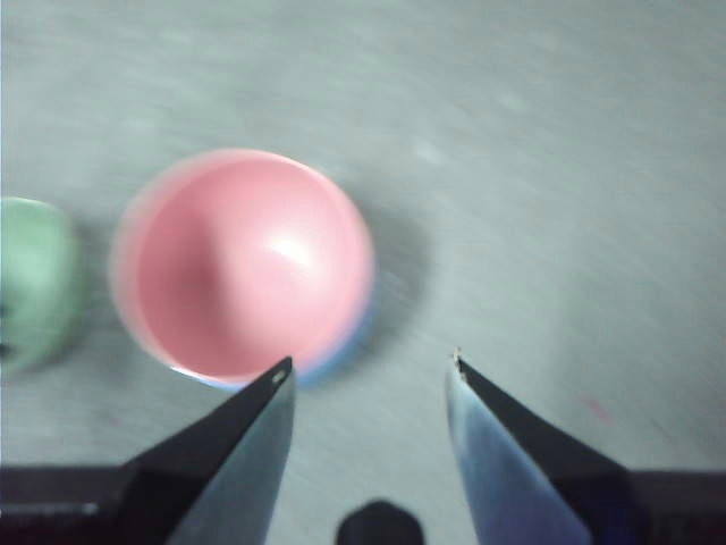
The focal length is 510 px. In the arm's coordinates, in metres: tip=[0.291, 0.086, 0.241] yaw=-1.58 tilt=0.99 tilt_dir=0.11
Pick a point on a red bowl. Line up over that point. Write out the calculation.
Red bowl: pixel (243, 260)
Where the gripper would land: (435, 534)
Gap right in the image ≈ -0.133 m
Gap up in the image ≈ 0.186 m
Image right, in the arm's axes = (cos(yaw), sin(yaw)) = (cos(-1.58), sin(-1.58)) = (-0.009, -1.000)
Image up, in the arm's axes = (-sin(yaw), cos(yaw)) = (1.000, -0.009)
Move = gap right * image right + gap up * image up = -0.133 * (-0.009, -1.000) + 0.186 * (1.000, -0.009) = (0.187, 0.131) m
New position = tip + move = (0.291, 0.086) + (0.187, 0.131) = (0.478, 0.217) m
Distance to move = sqrt(0.187^2 + 0.131^2) = 0.228 m
Already lined up (within 0.02 m)? 0.228 >= 0.02, so no
